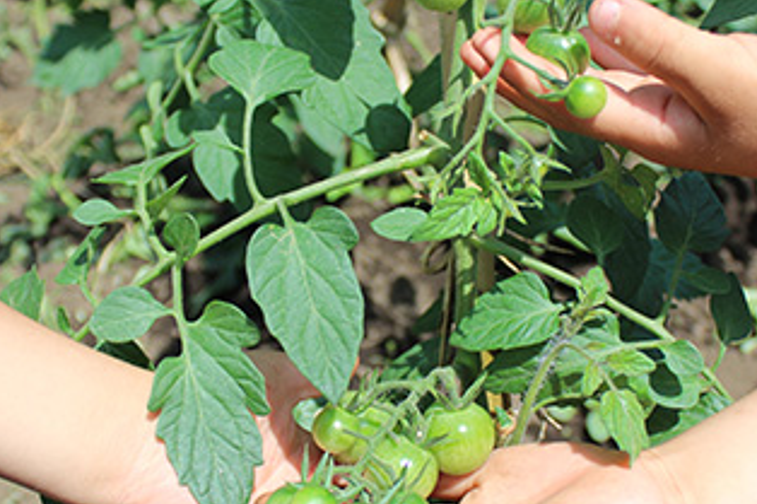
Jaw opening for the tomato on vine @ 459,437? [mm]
~22 millimeters.
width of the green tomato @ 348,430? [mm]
~25 millimeters.
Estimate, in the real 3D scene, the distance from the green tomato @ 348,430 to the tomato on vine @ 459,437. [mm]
~37 millimeters.
